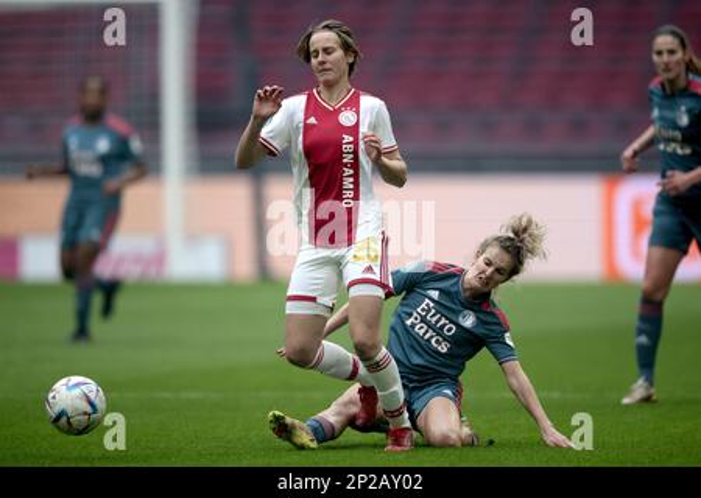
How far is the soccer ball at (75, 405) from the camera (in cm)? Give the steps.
Opposite edges: (44, 405), (106, 405)
Real span ~ 28.4 cm
Apparent span = 106 - 44 = 62 px
Focal length ~ 3010 px
Depth = focal length * real span / apparent span = 3010 * 28.4 / 62 = 1378.8 cm
